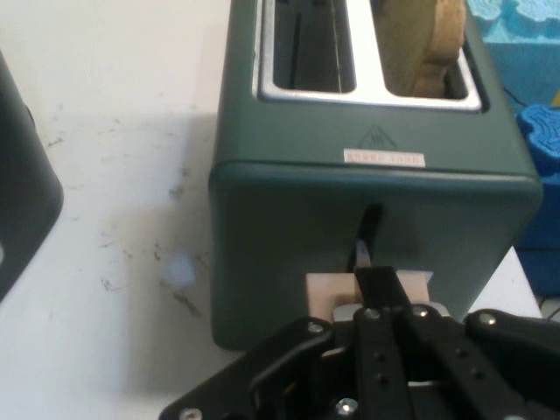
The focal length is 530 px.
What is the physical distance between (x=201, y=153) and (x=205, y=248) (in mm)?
93

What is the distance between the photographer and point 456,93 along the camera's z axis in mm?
226

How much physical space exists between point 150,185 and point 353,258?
0.213 metres

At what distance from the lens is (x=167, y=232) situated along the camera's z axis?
1.184ft

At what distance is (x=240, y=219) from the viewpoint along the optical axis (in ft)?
0.663

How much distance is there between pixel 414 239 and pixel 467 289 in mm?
50

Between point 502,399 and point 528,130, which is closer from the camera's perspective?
point 502,399

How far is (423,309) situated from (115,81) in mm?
395

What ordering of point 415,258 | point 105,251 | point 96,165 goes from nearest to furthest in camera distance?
point 415,258
point 105,251
point 96,165

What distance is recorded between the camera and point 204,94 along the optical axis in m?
0.464

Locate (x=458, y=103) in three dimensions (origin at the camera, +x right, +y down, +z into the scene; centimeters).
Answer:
(7.2, -4.3, 21.6)

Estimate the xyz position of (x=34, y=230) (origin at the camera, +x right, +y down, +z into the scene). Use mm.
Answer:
(-153, 13, 332)

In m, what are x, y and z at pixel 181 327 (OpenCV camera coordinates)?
(-0.059, 0.070, 0.315)

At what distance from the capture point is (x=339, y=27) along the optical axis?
25.7 centimetres

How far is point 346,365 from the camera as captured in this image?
137mm

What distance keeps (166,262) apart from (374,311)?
0.228 metres

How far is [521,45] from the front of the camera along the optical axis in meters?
0.972

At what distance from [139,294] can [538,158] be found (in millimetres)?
630

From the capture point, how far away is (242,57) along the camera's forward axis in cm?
22.6

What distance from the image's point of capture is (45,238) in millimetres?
349

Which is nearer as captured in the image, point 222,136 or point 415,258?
point 222,136

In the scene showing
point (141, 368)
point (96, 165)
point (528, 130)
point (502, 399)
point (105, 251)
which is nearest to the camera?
point (502, 399)

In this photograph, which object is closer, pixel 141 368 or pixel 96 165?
pixel 141 368
